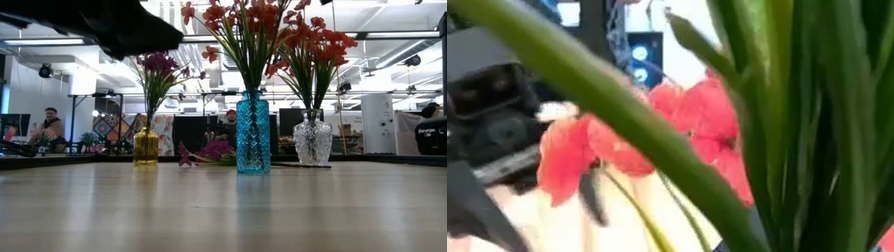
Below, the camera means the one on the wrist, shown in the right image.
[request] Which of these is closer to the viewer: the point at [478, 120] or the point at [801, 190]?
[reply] point at [801, 190]
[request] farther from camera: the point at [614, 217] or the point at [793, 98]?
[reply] point at [614, 217]
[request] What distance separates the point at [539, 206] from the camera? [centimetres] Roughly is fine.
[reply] 58
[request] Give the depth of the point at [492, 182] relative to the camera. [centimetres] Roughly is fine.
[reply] 32
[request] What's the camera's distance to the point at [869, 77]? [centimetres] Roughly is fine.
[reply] 6
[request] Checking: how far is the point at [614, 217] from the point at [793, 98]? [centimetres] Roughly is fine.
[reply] 51
